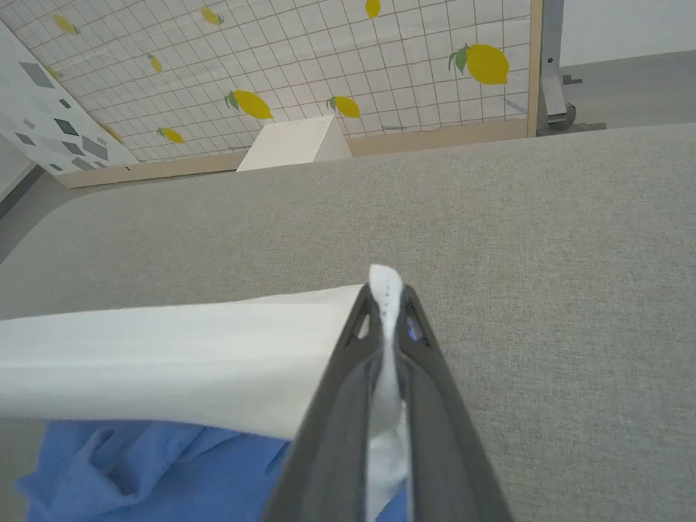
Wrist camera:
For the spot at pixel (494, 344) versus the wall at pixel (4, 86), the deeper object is the wall at pixel (4, 86).
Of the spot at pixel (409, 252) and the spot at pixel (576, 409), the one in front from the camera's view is the spot at pixel (576, 409).
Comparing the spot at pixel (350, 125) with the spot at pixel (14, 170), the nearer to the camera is the spot at pixel (350, 125).
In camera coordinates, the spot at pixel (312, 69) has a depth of 822 mm.
